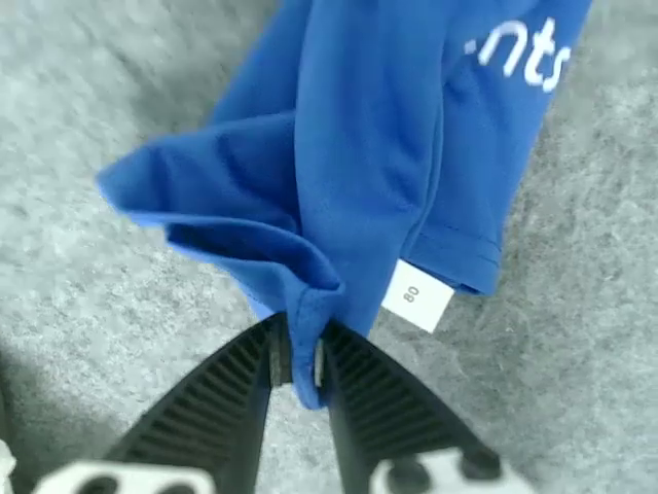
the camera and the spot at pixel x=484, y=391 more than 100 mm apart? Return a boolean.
true
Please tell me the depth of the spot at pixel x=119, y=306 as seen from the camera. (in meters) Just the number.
0.201
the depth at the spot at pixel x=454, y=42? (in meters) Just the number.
0.136
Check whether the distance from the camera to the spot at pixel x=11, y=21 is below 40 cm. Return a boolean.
true
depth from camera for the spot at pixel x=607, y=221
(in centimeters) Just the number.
18.8
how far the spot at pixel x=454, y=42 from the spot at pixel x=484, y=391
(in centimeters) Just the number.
15.6
